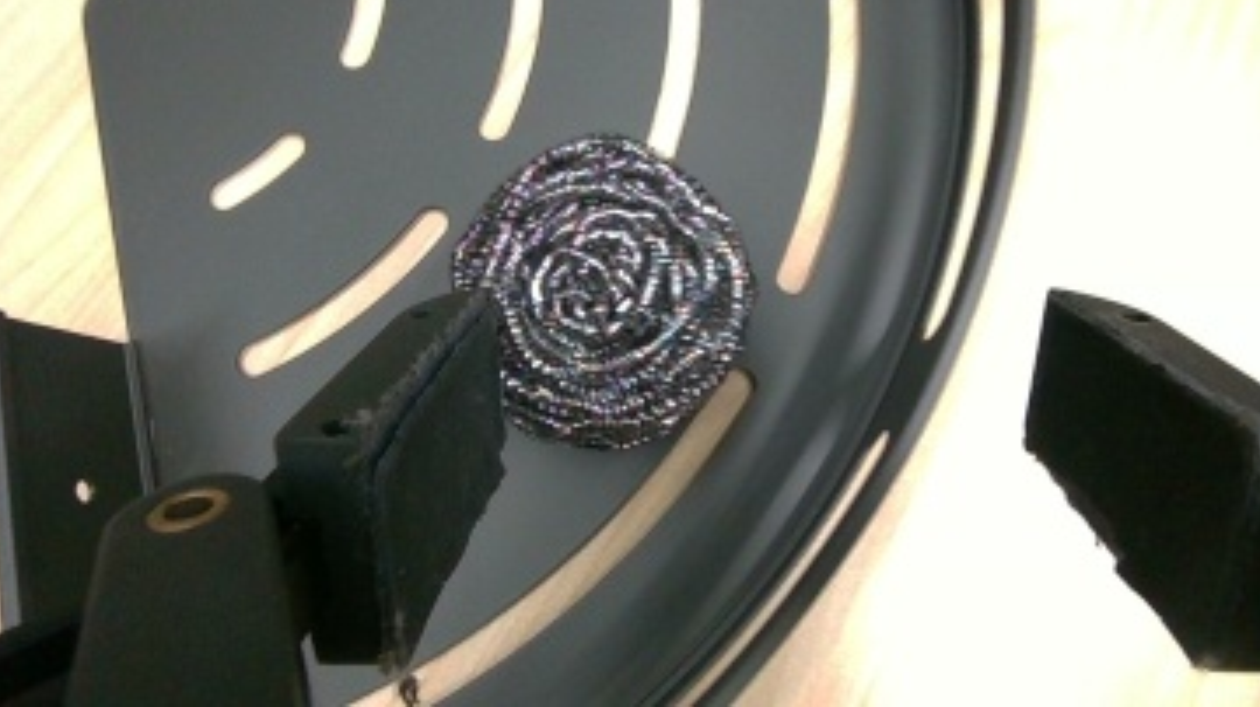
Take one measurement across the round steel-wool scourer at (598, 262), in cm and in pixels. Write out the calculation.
Actual span ≈ 5.7 cm
Edge pixels: (552, 148), (665, 430)
Apparent span = sqrt((665 - 552)^2 + (430 - 148)^2) = 304 px
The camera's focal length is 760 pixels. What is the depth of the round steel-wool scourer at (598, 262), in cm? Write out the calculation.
Distance from the camera = focal length * actual span / apparent span = 760 * 5.7 / 304 = 14.2 cm
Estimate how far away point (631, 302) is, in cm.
13.4
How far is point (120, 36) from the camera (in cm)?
19.2
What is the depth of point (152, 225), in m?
0.18
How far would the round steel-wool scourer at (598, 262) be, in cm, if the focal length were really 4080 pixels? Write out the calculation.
Distance from the camera = focal length * actual span / apparent span = 4080 * 5.7 / 304 = 76.5 cm
